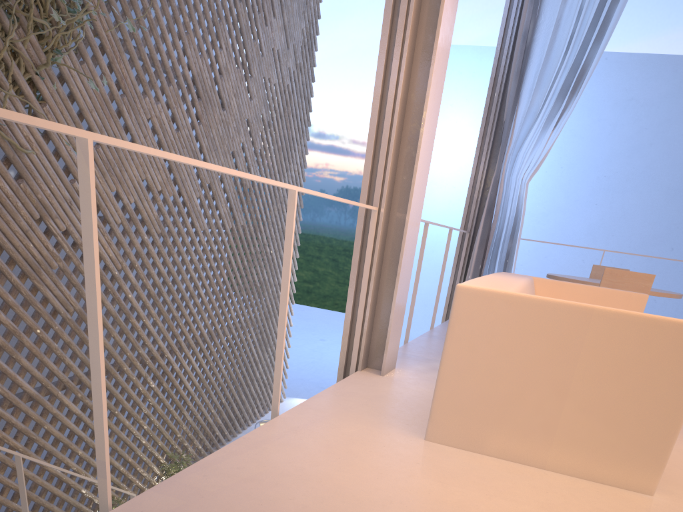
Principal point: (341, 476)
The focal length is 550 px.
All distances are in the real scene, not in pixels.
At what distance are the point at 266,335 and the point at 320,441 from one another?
4.34 meters

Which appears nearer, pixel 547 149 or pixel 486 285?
pixel 486 285

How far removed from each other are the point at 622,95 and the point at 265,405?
6.86m

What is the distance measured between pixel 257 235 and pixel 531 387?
12.7 feet

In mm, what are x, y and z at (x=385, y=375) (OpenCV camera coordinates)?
(143, -333, 1801)

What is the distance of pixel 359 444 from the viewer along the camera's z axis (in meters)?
1.20

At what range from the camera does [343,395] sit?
1.52m

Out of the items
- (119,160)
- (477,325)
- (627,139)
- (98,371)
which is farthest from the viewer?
(627,139)

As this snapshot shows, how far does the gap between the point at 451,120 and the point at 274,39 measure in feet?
18.0

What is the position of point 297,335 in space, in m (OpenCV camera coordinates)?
(-0.76, -2.44, 9.50)

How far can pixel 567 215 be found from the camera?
832 centimetres

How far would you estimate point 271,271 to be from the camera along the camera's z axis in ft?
16.6

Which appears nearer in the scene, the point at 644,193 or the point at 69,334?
the point at 69,334

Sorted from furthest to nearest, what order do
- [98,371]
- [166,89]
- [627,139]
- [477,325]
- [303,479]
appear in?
[627,139]
[166,89]
[477,325]
[303,479]
[98,371]

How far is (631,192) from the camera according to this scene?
794 cm

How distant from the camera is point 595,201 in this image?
8130 mm

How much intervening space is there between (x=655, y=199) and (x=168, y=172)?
7.64 meters

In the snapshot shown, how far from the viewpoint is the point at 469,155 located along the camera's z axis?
8.48m

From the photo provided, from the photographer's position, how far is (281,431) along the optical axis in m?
1.21

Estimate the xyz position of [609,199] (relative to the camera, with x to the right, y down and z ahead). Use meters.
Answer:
(3.94, -4.08, 8.06)

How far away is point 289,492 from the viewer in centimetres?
95

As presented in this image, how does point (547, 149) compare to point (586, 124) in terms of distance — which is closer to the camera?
point (547, 149)

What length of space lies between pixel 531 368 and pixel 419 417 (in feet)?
1.18
